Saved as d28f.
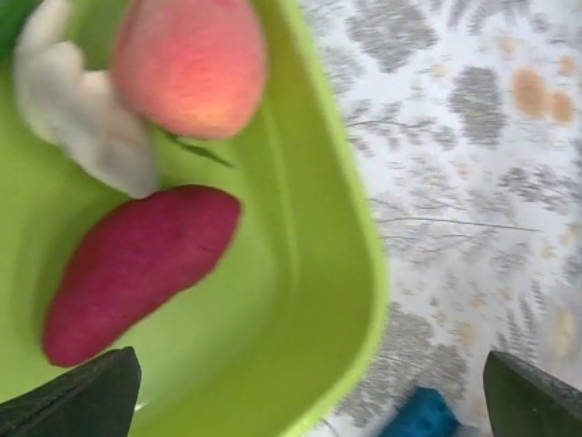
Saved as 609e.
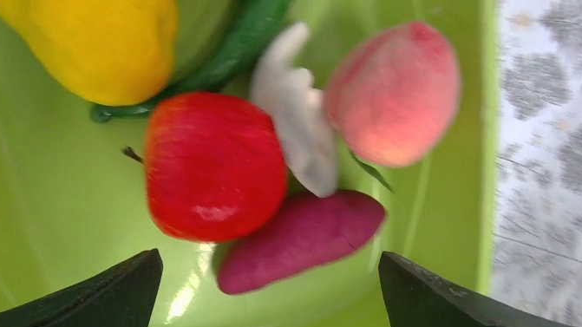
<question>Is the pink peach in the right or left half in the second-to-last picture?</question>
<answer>Left</answer>
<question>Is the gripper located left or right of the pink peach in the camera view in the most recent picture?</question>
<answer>Left</answer>
